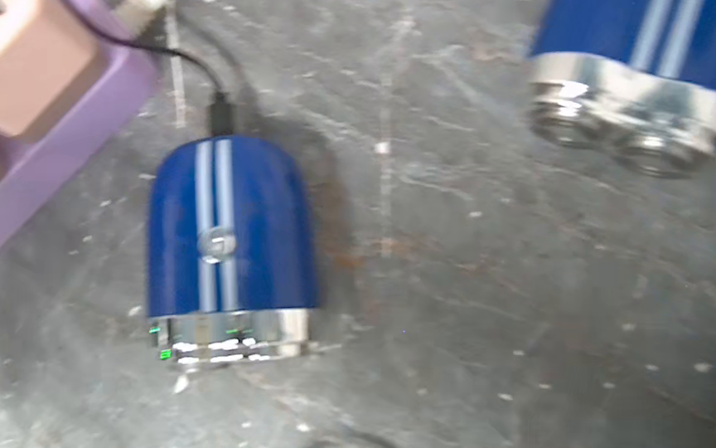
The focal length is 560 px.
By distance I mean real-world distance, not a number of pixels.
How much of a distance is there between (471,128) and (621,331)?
0.236 ft

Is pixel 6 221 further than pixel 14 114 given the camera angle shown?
Yes

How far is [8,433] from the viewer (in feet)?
0.63

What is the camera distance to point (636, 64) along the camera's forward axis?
0.564 ft

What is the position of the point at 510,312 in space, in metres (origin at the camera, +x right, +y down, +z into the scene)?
(0.045, 0.025, 0.197)

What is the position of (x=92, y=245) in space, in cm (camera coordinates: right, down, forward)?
(-10.3, 0.9, 19.9)

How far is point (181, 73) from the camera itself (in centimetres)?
20.7

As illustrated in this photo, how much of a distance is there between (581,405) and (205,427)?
0.12 m

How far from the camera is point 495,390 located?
0.636 feet

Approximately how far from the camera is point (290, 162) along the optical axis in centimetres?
18.2

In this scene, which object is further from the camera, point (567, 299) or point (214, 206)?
point (567, 299)

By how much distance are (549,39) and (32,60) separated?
0.15m

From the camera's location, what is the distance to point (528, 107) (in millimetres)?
205

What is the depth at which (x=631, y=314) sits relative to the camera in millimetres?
197

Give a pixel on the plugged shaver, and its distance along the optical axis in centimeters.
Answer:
(230, 244), 16.7 centimeters

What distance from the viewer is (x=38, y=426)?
0.627 feet

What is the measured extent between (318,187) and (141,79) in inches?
2.98
